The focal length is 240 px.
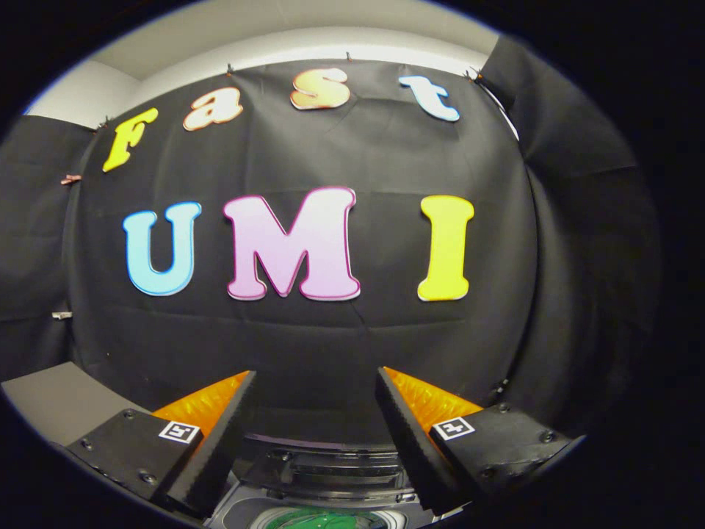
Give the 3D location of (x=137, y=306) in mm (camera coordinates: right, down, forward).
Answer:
(-718, 162, 539)

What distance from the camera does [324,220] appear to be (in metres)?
0.580

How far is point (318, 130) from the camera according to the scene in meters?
0.573

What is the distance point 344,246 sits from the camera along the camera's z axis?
0.585 m

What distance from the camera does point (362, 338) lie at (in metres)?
0.588

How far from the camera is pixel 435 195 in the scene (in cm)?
60.1

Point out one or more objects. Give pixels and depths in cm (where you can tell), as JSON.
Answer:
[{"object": "washing machine", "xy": [319, 470]}, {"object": "black cloth wall", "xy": [312, 345], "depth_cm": 58.0}]

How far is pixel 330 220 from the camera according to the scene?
581 millimetres

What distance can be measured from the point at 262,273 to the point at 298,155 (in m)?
0.382

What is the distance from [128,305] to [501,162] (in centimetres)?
142.9

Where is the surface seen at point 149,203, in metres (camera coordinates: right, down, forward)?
(-0.648, -0.237, 0.530)

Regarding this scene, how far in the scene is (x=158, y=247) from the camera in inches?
21.37

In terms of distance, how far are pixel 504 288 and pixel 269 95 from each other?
3.398 ft

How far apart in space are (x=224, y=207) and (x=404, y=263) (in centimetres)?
51.0

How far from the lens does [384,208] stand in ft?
1.939
